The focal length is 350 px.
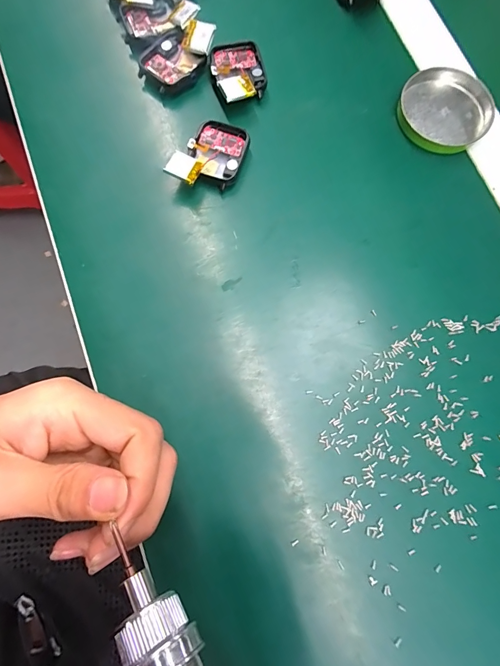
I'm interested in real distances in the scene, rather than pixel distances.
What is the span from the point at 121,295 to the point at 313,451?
0.16 m

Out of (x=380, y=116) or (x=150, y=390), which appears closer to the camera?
(x=150, y=390)

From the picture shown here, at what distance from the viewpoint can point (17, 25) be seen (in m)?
0.28

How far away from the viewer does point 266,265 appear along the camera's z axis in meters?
0.24

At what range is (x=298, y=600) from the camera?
196 mm

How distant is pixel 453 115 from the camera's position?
0.27 m

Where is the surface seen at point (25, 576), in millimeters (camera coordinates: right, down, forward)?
(-150, 162, 236)

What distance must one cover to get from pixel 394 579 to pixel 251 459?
0.10m

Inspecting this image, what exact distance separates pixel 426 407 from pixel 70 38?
37.9 cm

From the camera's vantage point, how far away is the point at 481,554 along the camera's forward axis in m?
0.20

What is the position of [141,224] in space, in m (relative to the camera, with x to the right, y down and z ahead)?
(-0.076, -0.076, 0.245)

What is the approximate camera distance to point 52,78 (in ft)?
0.87

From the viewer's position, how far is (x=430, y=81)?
264mm

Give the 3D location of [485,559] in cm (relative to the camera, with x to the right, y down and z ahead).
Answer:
(13.5, 13.0, 20.4)

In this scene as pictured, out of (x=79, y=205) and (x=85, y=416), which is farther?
(x=79, y=205)

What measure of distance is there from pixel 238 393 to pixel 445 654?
0.18 m

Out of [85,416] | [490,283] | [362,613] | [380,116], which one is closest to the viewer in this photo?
[85,416]

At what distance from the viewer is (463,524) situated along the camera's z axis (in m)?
0.20

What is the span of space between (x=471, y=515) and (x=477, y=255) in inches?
6.48

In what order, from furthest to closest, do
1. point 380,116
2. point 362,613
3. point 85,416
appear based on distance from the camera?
point 380,116 → point 362,613 → point 85,416

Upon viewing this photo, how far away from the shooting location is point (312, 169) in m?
0.26

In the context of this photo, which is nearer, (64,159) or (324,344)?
(324,344)

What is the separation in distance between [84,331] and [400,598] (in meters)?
0.24
